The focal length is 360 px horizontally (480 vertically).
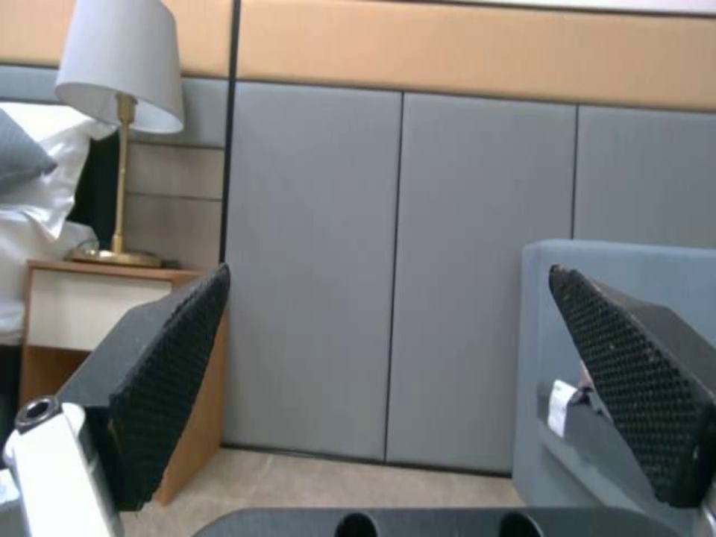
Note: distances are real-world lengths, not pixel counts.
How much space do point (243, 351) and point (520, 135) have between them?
103.2 centimetres

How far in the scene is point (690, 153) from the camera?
1.082m

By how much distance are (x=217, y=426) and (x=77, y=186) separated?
0.730m

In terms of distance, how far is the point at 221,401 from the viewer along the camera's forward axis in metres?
1.223

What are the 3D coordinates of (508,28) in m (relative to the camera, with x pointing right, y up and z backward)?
(0.463, 0.562, -1.112)

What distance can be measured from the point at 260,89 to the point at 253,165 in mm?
184

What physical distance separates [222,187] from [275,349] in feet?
1.434

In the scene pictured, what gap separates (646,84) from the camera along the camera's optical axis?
1.092 metres

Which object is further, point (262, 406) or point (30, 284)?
point (262, 406)

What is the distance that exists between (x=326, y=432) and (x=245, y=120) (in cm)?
81.8

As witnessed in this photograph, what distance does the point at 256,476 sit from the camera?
3.534 feet

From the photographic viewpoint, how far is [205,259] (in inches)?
47.41

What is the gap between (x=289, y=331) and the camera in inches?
47.38

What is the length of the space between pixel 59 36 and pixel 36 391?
0.872 meters

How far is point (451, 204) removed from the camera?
1144 mm

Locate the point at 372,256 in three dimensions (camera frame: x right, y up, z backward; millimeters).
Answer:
(45, 33, -1171)

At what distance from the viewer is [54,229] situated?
3.094 ft

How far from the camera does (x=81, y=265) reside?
87.5cm

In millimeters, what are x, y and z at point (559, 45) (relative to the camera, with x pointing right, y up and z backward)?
(619, 521, -1103)
